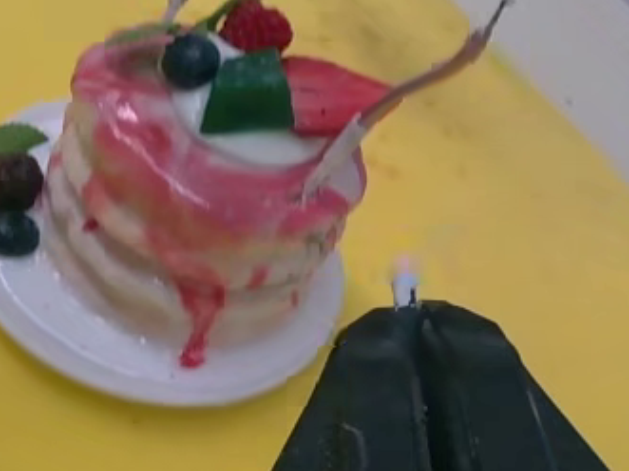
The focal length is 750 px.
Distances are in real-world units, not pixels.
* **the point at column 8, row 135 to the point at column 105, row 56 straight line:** 5.8 centimeters
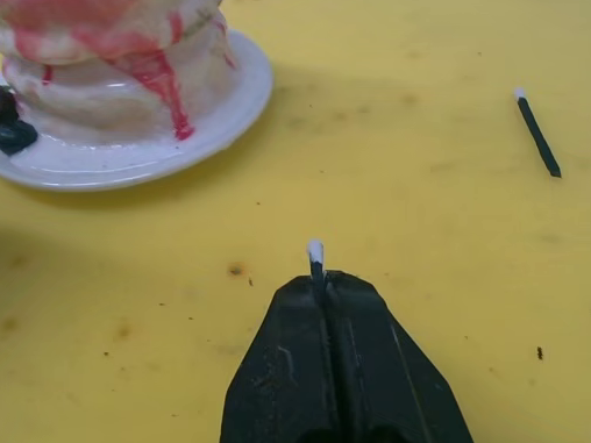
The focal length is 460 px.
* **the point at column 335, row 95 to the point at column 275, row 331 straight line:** 14.8 centimeters
